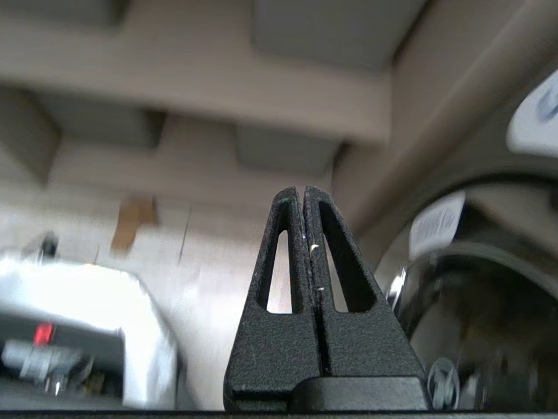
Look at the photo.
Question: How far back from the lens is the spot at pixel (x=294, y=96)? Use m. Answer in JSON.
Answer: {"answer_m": 0.627}

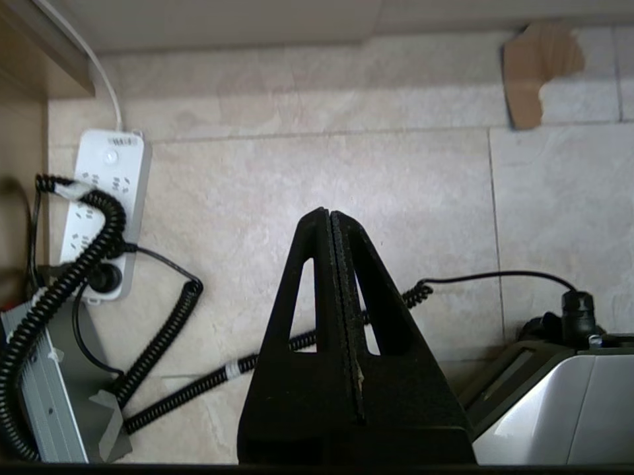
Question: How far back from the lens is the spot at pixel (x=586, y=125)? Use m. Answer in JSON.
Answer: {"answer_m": 0.656}

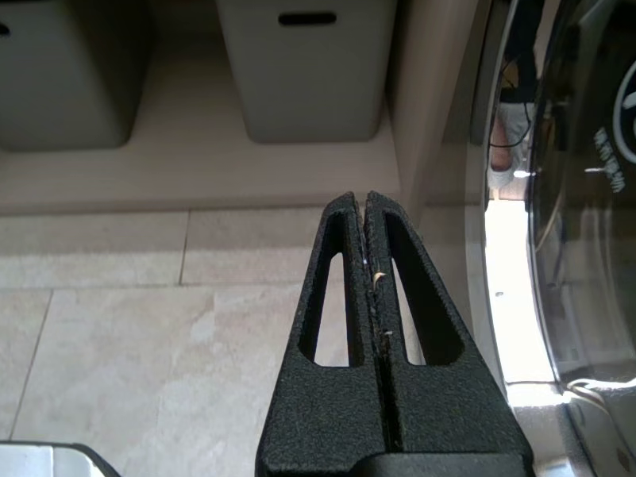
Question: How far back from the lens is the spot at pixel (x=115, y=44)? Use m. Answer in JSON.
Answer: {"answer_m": 0.847}

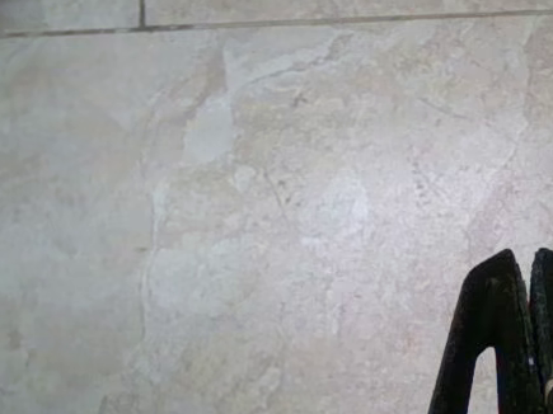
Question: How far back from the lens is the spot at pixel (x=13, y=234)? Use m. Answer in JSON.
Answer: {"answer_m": 0.627}

